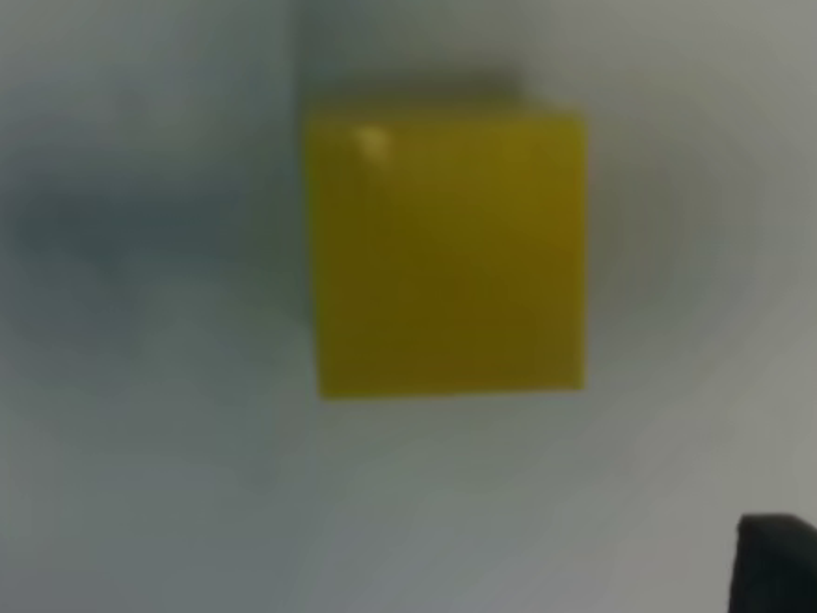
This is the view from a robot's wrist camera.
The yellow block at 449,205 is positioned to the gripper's right.
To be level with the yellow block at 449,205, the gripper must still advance 57 mm.
